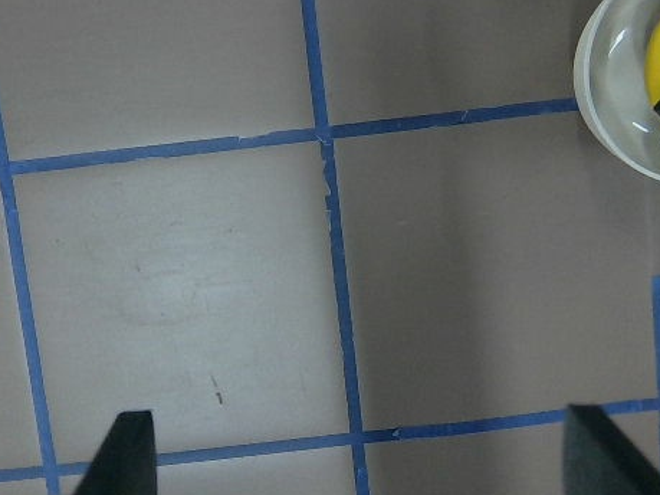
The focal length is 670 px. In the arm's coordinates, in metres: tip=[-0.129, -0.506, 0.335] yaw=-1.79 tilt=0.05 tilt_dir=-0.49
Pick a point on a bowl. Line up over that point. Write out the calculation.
Bowl: at (610, 87)
Going straight down, the gripper lands at: (317, 228)
Error right in the picture ~ 0.211 m
Error up in the picture ~ 0.100 m
Picture right, in the arm's axes = (cos(yaw), sin(yaw)) = (cos(-1.79), sin(-1.79)) = (-0.217, -0.976)
Picture up, in the arm's axes = (-sin(yaw), cos(yaw)) = (0.976, -0.217)
Move = error right * picture right + error up * picture up = 0.211 * (-0.217, -0.976) + 0.100 * (0.976, -0.217) = (0.052, -0.228) m
New position = tip + move = (-0.129, -0.506) + (0.052, -0.228) = (-0.077, -0.734) m
Distance to move = sqrt(0.052**2 + (-0.228)**2) = 0.234 m
Lined up before moving (within 0.02 m)? 0.234 >= 0.02, so no
